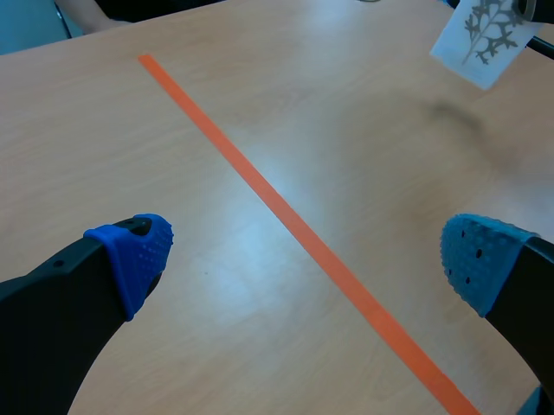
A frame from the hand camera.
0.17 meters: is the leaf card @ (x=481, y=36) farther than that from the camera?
Yes
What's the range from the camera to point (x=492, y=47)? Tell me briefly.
0.395 meters from the camera.
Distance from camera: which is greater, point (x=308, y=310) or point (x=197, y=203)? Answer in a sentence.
It's point (x=197, y=203).
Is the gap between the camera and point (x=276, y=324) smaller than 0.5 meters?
Yes
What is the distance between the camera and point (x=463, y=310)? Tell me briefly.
0.310 meters or so.
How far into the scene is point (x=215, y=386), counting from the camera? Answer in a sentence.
That's 0.260 meters.
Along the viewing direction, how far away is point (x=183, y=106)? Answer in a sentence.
Its depth is about 0.441 meters.
